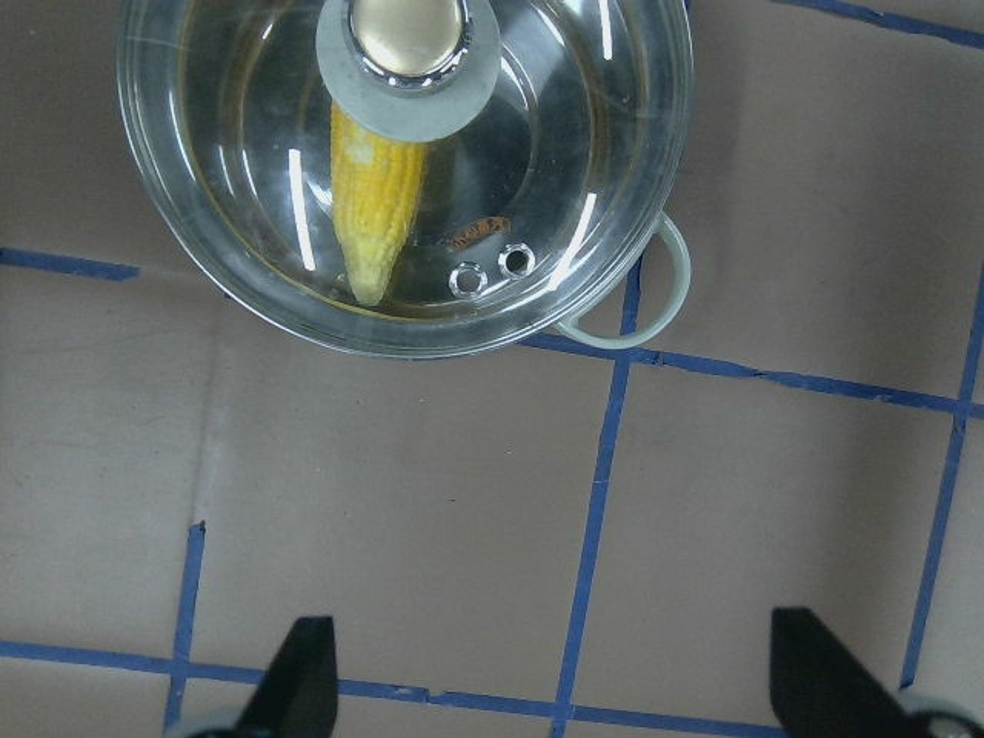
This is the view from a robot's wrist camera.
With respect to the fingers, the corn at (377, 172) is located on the left.
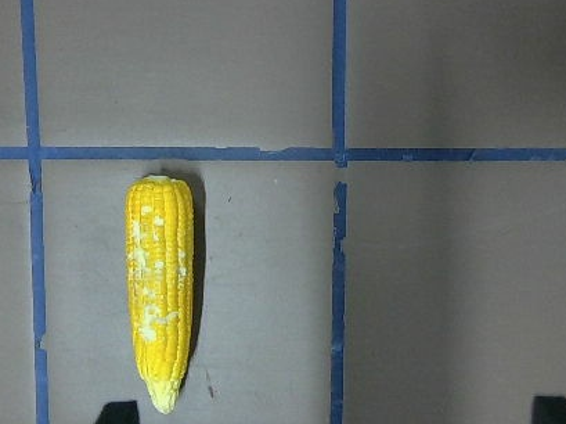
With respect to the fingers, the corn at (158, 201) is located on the left.
